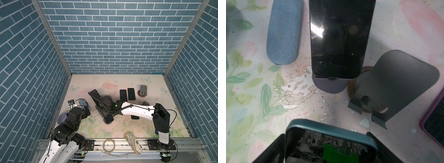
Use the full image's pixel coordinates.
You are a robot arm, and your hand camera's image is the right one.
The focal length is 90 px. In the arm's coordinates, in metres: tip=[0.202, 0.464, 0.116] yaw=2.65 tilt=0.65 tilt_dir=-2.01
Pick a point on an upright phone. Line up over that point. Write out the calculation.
Upright phone: pixel (339, 42)
Where the gripper would land: (325, 120)
Error right in the image ≈ 0.020 m
Error up in the image ≈ 0.099 m
Image right, in the arm's axes = (cos(yaw), sin(yaw)) = (cos(2.65), sin(2.65)) = (-0.882, 0.472)
Image up, in the arm's axes = (-sin(yaw), cos(yaw)) = (-0.472, -0.882)
Move = error right × image right + error up × image up = 0.020 × (-0.882, 0.472) + 0.099 × (-0.472, -0.882) = (-0.064, -0.078) m
New position = tip + move = (0.202, 0.464) + (-0.064, -0.078) = (0.138, 0.386) m
Distance to move = √((-0.064)² + (-0.078)²) = 0.101 m
Lined up before moving (within 0.02 m)? 0.101 ≥ 0.02, so no
